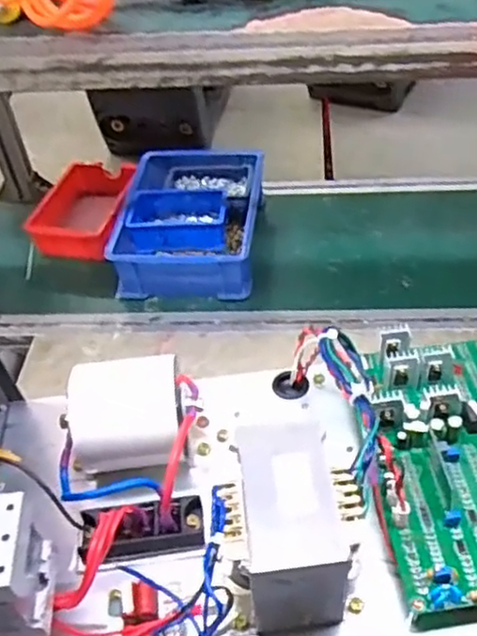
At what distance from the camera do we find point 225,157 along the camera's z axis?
1.145 metres

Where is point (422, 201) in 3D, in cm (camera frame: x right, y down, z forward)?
(30.8, -19.5, 111.3)

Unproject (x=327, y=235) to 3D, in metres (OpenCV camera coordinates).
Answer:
(0.147, -0.136, 1.102)

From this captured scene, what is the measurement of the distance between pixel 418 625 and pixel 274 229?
792mm

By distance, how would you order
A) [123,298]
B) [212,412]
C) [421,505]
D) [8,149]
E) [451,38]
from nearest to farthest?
[421,505]
[212,412]
[451,38]
[123,298]
[8,149]

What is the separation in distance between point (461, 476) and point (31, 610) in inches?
11.09

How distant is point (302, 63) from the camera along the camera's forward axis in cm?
72.3

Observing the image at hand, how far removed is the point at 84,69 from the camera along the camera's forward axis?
2.507 ft

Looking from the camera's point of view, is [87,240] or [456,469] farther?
[87,240]

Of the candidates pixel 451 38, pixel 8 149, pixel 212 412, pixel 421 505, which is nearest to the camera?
pixel 421 505

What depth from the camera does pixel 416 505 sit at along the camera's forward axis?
0.432 meters

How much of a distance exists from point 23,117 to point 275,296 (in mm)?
670

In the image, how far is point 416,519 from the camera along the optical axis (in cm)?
42.5

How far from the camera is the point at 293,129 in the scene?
137.3 centimetres

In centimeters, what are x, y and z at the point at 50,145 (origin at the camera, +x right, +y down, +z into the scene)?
(-36.8, -33.8, 135.1)

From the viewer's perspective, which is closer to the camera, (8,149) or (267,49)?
(267,49)

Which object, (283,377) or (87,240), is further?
(87,240)

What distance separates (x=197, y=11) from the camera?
2.474 ft

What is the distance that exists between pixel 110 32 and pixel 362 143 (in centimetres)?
70.3

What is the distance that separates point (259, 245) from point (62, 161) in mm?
479

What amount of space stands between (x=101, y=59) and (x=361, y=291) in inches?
18.81

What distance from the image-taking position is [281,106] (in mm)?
1437

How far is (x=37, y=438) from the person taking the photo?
552mm
